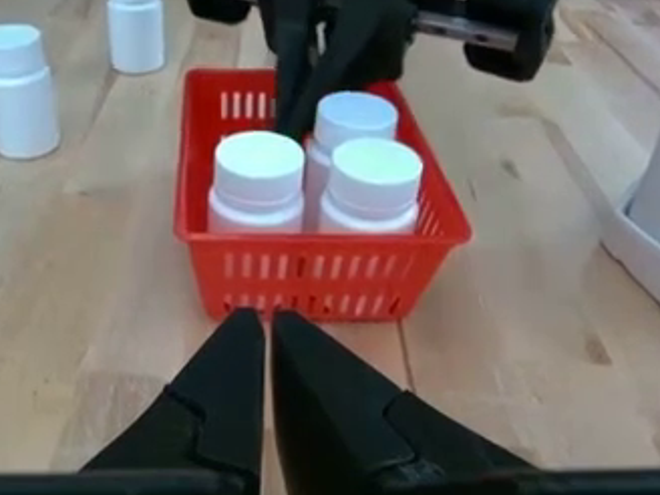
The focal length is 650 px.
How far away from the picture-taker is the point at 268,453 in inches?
9.37

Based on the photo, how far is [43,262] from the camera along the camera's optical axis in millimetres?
300

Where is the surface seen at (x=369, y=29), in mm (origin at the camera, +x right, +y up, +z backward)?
(17, 99, -302)

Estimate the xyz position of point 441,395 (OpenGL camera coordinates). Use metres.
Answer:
(0.043, -0.058, -0.271)

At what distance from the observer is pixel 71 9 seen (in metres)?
0.57

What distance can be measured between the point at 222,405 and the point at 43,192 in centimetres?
31.4

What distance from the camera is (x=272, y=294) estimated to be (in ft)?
0.89

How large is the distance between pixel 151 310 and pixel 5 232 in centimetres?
9.8

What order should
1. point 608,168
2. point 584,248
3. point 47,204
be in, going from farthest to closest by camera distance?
point 608,168 → point 584,248 → point 47,204

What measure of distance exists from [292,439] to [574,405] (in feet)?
0.70

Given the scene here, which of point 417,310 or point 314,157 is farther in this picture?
point 417,310

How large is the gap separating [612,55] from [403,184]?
1.333 ft

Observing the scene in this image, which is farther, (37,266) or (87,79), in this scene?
(87,79)

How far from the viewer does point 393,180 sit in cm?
25.3

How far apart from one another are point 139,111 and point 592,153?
29.2 centimetres

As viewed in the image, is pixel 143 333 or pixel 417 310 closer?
pixel 143 333

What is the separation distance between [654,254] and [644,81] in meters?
0.27

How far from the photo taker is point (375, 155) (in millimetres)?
268

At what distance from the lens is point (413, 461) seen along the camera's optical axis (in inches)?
2.47

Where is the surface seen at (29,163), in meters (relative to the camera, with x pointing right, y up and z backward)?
(-0.177, 0.049, -0.364)

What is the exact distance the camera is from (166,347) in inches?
10.64

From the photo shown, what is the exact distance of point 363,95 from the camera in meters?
0.31

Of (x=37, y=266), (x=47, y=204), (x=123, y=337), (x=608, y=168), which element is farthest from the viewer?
(x=608, y=168)
